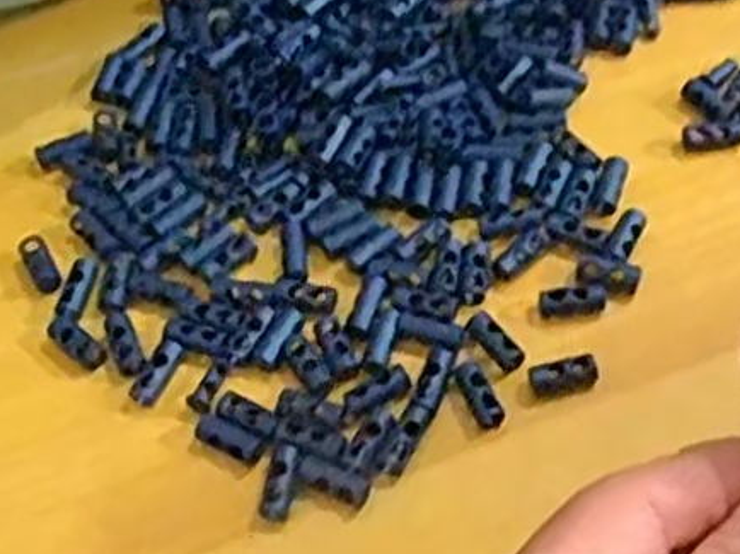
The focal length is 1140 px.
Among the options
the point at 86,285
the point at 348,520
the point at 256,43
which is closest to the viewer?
the point at 348,520

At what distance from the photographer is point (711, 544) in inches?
8.87

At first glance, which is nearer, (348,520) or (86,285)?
(348,520)

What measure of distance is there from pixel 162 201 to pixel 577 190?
126 millimetres

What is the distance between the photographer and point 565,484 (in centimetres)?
29.0

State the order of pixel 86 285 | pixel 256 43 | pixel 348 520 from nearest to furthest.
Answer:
1. pixel 348 520
2. pixel 86 285
3. pixel 256 43

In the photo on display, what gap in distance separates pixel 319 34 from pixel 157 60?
56mm

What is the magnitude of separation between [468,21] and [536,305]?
0.11 m

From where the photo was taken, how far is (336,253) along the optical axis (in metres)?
0.34

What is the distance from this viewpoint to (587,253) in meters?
0.33

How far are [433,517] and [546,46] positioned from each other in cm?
16.8

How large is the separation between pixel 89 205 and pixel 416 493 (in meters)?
0.14

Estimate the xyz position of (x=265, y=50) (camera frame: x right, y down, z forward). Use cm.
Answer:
(-3.5, -7.5, 37.8)

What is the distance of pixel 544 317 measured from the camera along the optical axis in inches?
12.68

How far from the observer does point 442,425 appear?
30.7cm

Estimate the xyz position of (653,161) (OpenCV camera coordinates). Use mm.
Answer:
(89, -36, 353)

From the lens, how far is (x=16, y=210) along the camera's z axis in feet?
1.18

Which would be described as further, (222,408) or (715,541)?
(222,408)

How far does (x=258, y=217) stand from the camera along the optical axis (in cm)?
34.7

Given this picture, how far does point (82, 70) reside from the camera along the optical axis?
0.40m

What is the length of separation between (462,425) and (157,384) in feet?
0.28

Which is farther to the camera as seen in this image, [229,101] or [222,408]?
[229,101]

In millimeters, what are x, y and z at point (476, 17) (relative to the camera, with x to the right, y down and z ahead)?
(36, -88, 385)
